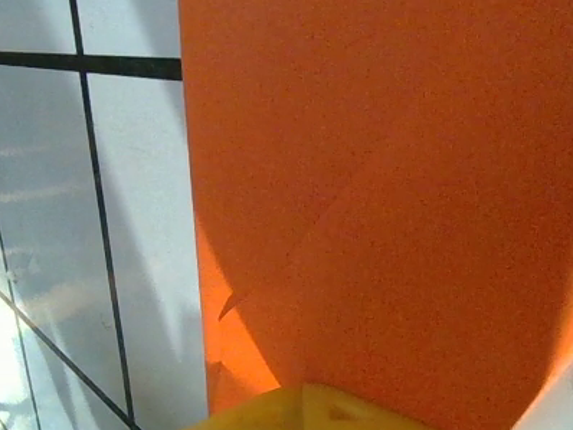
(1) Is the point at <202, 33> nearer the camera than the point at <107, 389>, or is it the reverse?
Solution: the point at <202, 33>
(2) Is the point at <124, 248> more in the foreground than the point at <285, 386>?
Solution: no
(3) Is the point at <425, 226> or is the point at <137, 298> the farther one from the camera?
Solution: the point at <137, 298>
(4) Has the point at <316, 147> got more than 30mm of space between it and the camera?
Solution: yes
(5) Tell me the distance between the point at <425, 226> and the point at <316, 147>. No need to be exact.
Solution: 19mm
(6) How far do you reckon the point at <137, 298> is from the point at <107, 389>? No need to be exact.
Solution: 49mm
